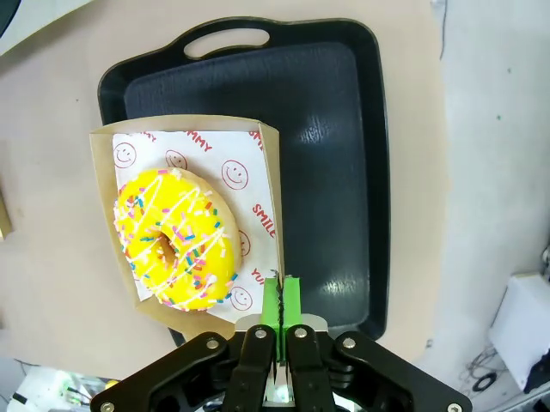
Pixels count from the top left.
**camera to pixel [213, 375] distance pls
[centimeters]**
The range from the camera to pixel [213, 375] is 9.4cm.

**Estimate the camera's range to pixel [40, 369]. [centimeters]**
Seen from the camera, pixel [40, 369] lies at a depth of 64.8cm.

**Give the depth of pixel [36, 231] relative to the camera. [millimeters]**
Looking through the camera, pixel [36, 231] is about 371mm away.

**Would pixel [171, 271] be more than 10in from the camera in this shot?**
Nope

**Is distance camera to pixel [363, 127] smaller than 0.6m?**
Yep

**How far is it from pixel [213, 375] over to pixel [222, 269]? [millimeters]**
Pixel [222, 269] lies at a distance from pixel [213, 375] of about 70mm.

